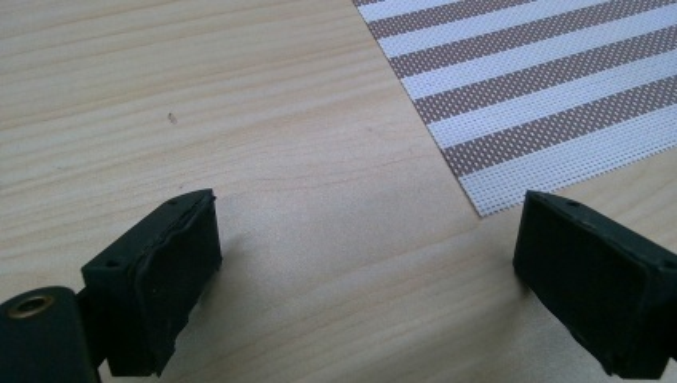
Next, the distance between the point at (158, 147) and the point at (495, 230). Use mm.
113 mm
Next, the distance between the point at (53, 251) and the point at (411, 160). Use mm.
112 mm
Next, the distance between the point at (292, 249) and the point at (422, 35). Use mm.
103 mm
